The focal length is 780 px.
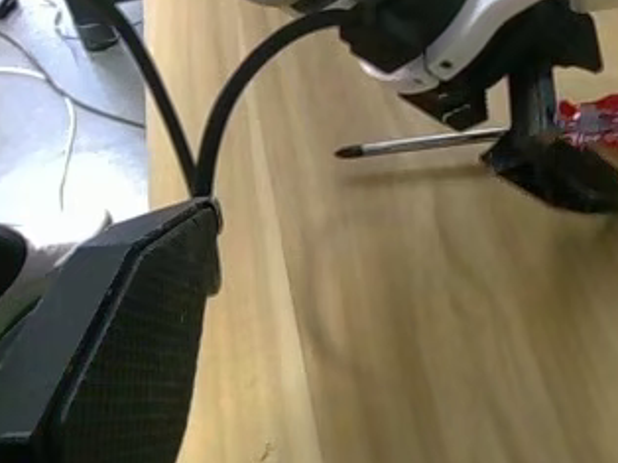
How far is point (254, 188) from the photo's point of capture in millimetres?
350

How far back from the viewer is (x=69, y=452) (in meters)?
0.068

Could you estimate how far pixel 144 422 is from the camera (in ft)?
0.267

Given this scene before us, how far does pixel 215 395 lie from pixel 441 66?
5.60 inches

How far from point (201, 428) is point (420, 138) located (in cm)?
15.2

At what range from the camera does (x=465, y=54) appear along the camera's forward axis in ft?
0.768

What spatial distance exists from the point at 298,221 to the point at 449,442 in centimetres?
11.4

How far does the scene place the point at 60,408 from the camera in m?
0.067

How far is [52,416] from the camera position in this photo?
0.067m

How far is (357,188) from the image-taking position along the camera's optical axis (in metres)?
0.340

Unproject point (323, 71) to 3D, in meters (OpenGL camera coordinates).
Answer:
(0.008, 0.081, -0.391)

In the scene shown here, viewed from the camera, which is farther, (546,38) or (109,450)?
(546,38)

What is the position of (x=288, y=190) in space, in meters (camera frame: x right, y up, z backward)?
(-0.008, 0.019, -0.346)

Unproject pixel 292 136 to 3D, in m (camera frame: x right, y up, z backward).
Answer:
(-0.007, 0.045, -0.366)

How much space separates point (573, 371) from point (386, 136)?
139 millimetres

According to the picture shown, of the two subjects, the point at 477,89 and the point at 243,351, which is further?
the point at 243,351

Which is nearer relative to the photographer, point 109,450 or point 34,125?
point 109,450

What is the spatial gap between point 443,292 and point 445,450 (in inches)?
2.45

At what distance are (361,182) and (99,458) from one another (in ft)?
0.901

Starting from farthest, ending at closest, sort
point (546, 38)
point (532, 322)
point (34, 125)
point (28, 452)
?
point (34, 125)
point (532, 322)
point (546, 38)
point (28, 452)

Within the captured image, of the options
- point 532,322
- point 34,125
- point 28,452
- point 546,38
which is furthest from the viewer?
point 34,125

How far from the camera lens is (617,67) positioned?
0.364 m

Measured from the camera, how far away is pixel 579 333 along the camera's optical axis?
27.9cm
